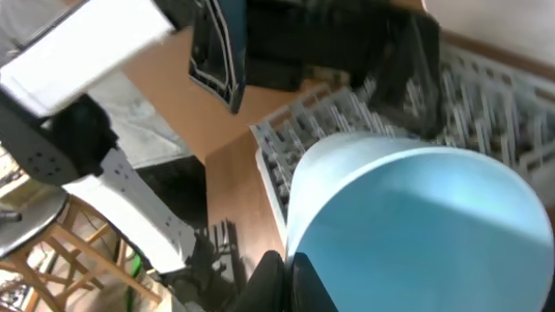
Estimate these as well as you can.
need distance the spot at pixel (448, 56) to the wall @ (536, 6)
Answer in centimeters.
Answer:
16.9 centimeters.
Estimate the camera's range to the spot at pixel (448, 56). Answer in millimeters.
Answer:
703 millimeters.
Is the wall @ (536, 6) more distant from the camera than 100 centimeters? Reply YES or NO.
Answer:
NO.
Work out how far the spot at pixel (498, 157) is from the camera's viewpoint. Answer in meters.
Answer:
0.536 meters.
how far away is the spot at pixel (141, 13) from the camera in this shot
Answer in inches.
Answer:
10.7 inches.
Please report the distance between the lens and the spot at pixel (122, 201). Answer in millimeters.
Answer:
426 millimeters.
